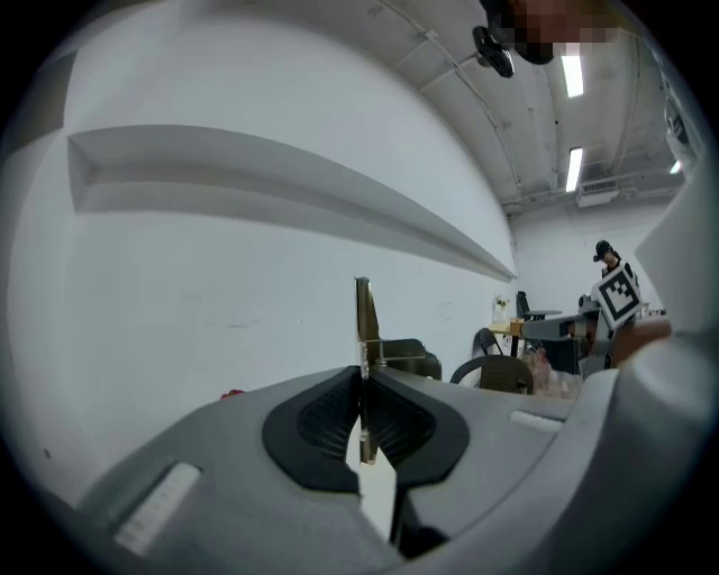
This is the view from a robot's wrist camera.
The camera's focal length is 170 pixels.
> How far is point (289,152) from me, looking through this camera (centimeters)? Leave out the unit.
35.1
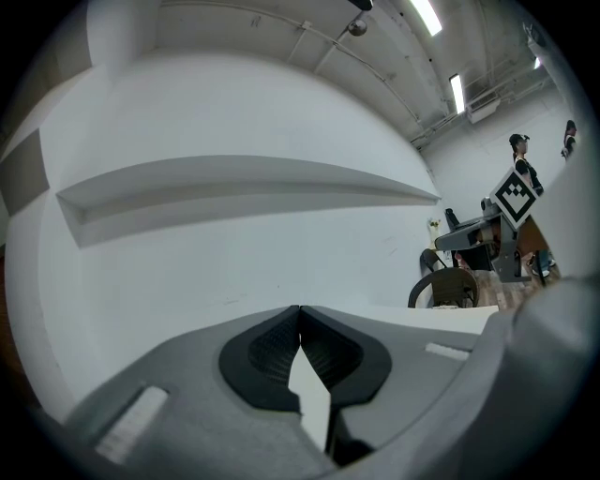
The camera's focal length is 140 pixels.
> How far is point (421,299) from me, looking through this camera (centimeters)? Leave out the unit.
106.6
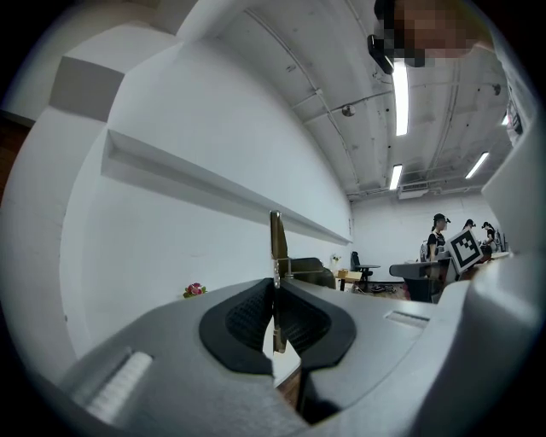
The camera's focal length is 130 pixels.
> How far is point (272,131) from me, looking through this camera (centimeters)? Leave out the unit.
110.0
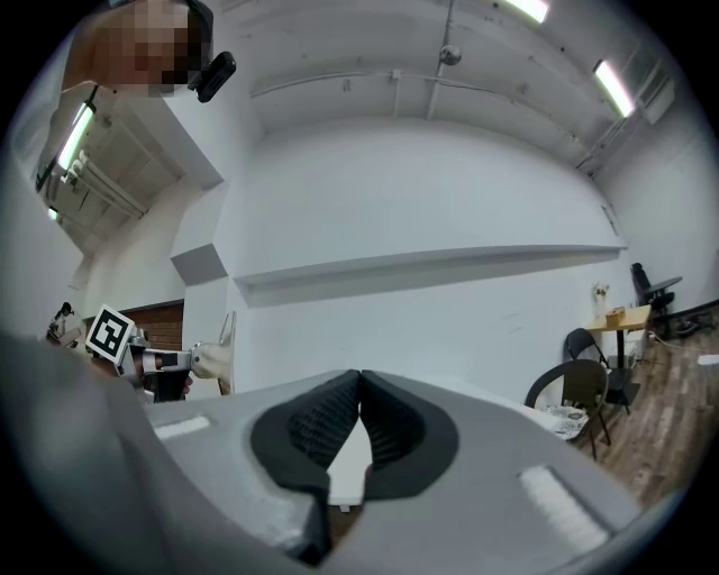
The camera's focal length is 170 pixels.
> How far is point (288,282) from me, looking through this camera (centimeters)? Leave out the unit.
99.2
